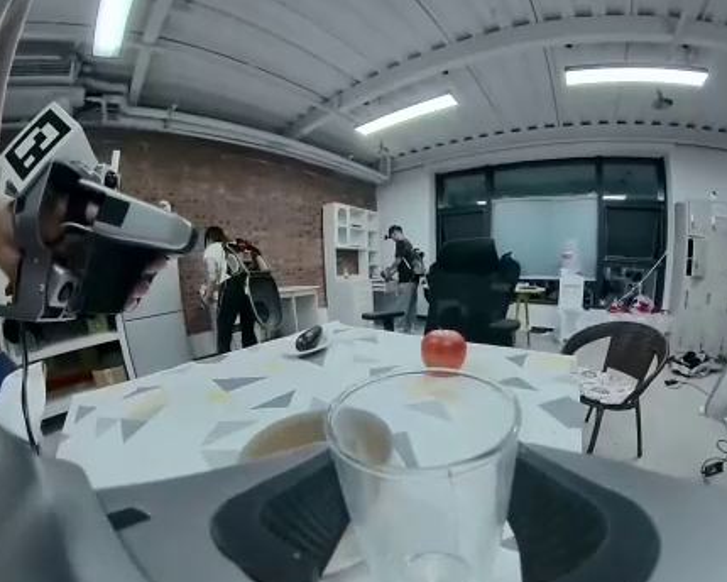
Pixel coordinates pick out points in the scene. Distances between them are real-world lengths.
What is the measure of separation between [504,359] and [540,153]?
394.1cm

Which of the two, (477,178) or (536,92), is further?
(477,178)

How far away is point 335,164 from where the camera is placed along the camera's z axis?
3727mm

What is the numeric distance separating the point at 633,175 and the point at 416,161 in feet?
10.956

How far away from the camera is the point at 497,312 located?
3.667 ft

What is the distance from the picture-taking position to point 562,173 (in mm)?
2872

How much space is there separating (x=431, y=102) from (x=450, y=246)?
176.7 centimetres

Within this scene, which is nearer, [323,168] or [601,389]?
[601,389]

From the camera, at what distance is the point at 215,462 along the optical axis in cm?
22.8

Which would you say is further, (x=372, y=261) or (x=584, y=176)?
(x=372, y=261)

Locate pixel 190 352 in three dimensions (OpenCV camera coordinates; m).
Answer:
(-1.686, 0.542, 2.307)

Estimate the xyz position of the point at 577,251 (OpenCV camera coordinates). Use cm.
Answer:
(256.2, -56.6, 243.3)

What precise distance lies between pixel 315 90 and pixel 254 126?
114.3cm

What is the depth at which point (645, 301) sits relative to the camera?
2.027 meters

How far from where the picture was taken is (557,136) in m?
2.570

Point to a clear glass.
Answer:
[421,491]

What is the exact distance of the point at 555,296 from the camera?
9.930 ft

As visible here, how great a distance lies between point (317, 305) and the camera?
11.081 ft
